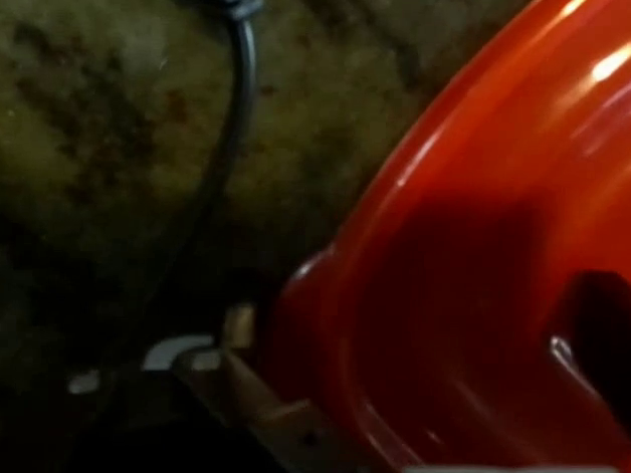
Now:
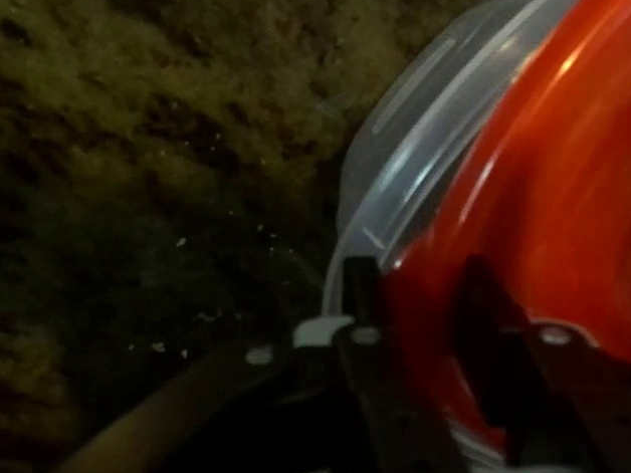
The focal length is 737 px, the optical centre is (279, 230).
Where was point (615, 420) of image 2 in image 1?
on the gripper
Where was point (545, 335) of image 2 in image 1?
on the gripper
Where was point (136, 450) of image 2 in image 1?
on the gripper
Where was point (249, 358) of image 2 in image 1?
on the gripper
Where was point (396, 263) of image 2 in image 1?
moved
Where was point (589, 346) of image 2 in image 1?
on the gripper
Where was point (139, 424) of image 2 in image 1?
on the gripper
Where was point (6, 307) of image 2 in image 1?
out of view
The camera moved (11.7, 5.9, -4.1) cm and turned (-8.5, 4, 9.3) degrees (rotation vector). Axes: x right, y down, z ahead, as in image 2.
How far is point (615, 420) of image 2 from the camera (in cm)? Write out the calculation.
Match in image 1: it moves with the camera, so can't triangulate
Estimated depth ≈ 9.7 cm
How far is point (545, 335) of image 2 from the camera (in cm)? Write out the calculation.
Match in image 1: it moves with the camera, so can't triangulate
Estimated depth ≈ 12.8 cm
